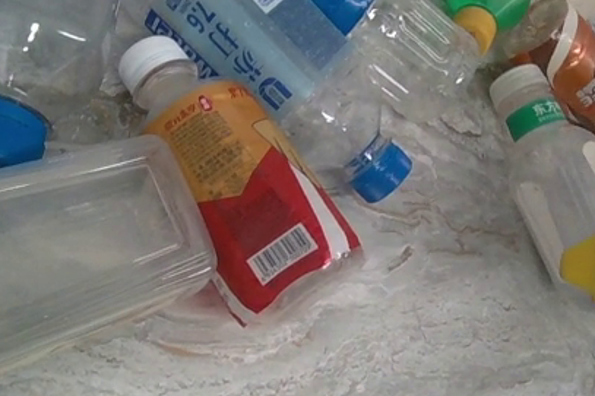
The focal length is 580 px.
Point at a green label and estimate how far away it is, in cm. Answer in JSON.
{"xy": [544, 111], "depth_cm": 40.9}
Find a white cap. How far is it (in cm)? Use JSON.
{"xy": [155, 50], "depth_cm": 24.6}
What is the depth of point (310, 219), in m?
0.22
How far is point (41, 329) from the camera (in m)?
0.17
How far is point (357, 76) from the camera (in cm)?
27.5
